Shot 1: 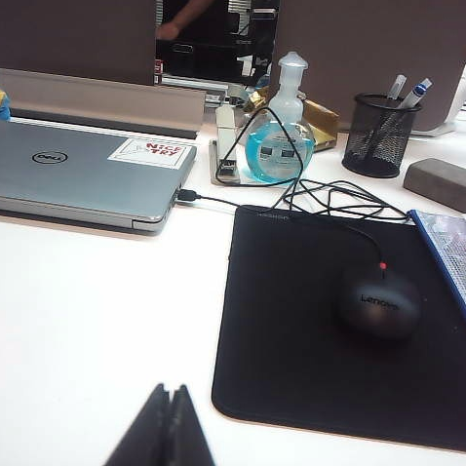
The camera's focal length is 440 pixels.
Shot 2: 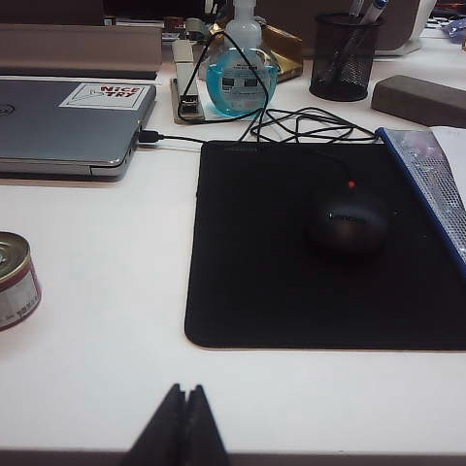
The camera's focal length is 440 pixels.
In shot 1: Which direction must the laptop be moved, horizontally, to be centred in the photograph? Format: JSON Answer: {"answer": "right"}
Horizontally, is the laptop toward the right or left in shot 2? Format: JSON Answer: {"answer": "left"}
